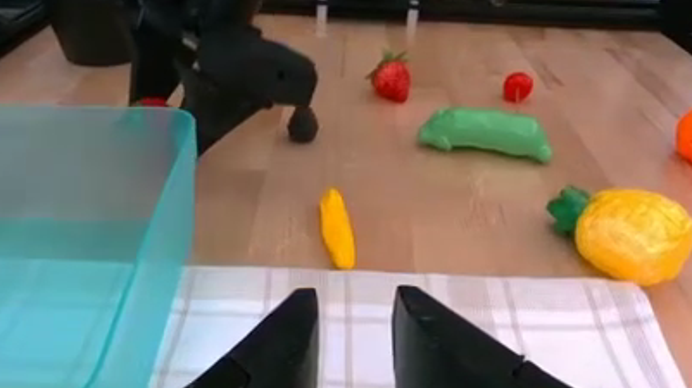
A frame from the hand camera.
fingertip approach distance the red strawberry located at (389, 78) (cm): 39.2
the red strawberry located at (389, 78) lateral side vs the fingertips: right
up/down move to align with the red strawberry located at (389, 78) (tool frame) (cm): 0.3 up
